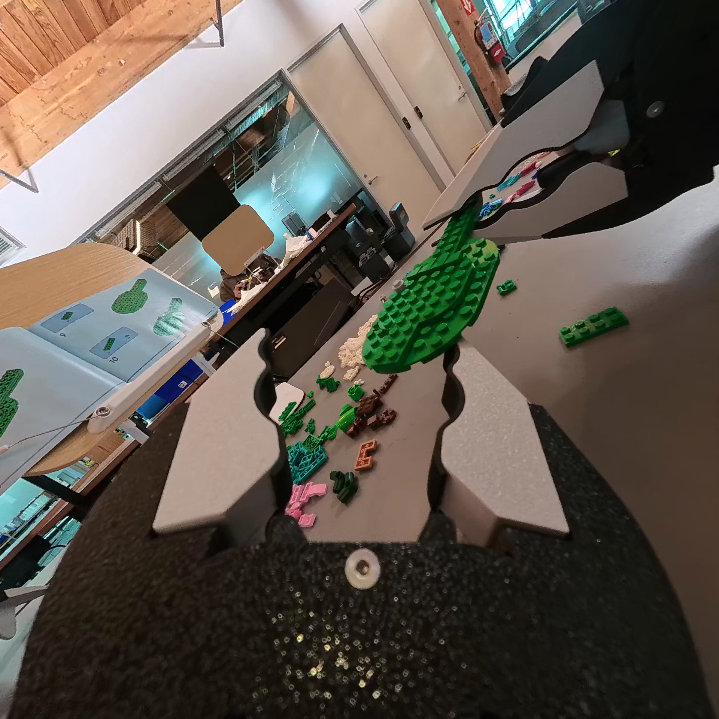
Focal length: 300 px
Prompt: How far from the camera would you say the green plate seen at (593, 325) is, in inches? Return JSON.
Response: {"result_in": 7.2}

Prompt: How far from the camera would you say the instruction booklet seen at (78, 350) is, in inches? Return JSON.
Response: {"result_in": 14.2}

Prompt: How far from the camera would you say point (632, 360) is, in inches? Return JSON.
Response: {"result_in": 6.1}

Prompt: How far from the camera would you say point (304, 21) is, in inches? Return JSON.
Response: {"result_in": 136.1}

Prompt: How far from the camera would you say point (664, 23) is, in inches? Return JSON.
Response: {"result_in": 4.8}

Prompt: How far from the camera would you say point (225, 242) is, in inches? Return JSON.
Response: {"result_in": 62.6}

